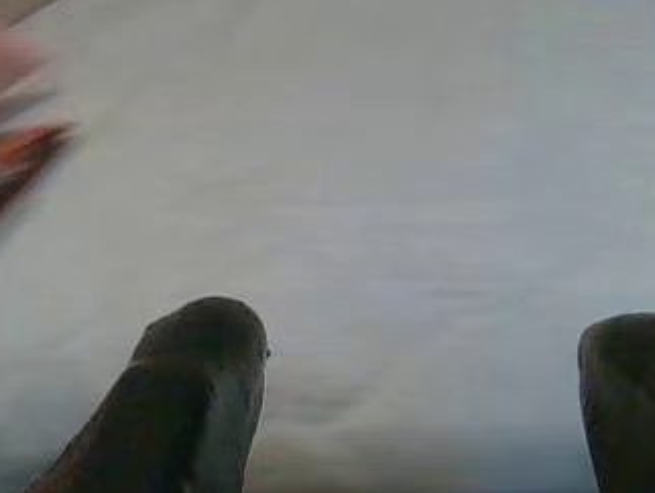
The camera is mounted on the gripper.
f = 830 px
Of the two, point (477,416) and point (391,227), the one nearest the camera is point (477,416).
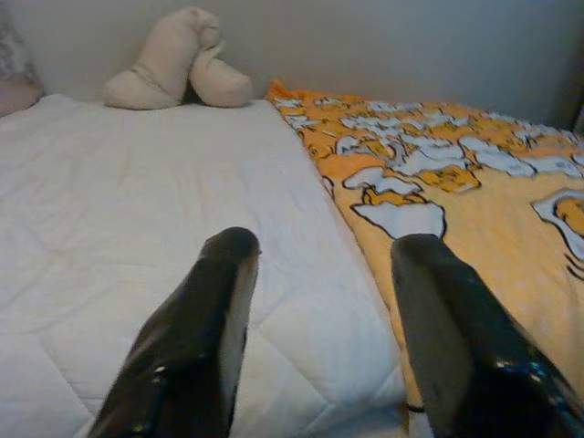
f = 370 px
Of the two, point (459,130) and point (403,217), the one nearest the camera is point (403,217).
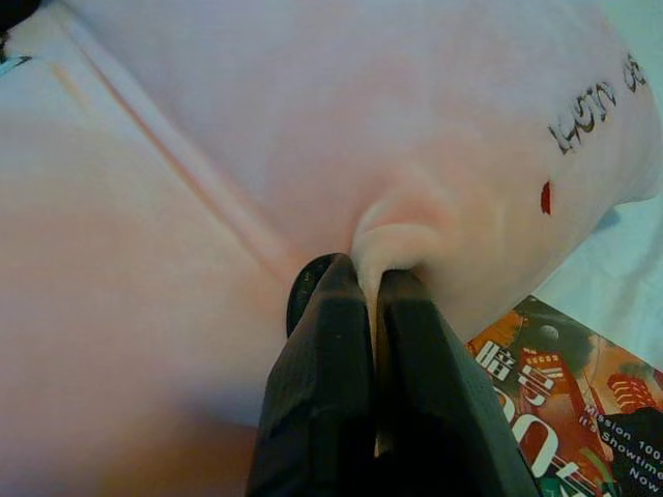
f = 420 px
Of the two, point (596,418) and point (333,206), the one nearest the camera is point (333,206).
